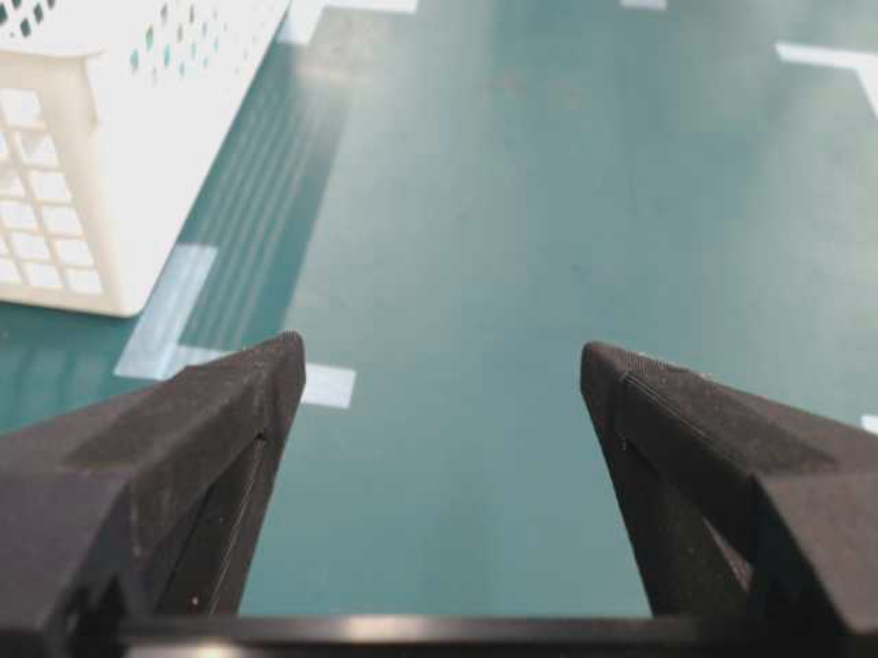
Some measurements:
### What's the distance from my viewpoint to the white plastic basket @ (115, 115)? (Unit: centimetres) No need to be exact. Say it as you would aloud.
twenty-seven centimetres

